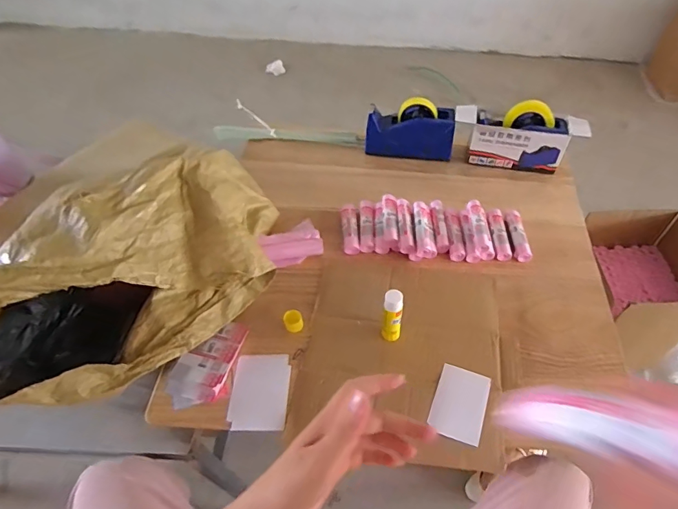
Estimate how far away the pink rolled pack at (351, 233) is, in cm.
88.0
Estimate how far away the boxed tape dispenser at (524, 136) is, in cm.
98.8
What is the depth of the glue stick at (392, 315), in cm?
70.7
